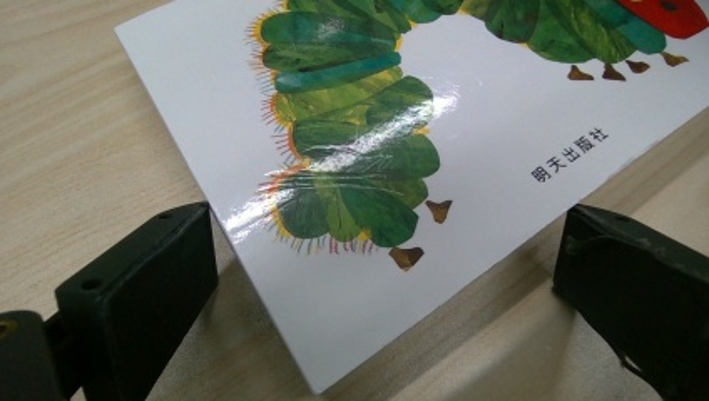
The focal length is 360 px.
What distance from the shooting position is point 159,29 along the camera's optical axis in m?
0.108

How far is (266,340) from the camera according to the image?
0.302 ft

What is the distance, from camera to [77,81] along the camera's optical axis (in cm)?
13.2

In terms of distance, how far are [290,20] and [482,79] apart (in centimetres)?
6.0

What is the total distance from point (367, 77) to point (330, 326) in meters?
0.066

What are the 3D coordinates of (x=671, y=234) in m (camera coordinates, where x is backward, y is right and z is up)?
(-0.102, 0.091, -0.010)

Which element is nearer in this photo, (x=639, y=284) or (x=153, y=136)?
(x=639, y=284)

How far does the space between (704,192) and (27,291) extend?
0.196 metres

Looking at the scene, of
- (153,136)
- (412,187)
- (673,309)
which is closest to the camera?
(673,309)

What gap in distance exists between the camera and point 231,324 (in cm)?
9.4

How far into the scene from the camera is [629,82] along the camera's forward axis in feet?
0.343

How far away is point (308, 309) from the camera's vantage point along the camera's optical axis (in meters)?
0.078

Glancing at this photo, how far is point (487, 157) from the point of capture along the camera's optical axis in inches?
3.65

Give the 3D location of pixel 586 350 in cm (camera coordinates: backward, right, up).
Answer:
(-8.9, 5.8, -3.7)

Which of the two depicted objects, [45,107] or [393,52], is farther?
[45,107]

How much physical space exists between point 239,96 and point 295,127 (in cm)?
1.9

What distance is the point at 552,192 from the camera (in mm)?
90

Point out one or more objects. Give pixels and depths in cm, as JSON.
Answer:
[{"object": "book", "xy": [469, 126], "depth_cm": 9.6}]
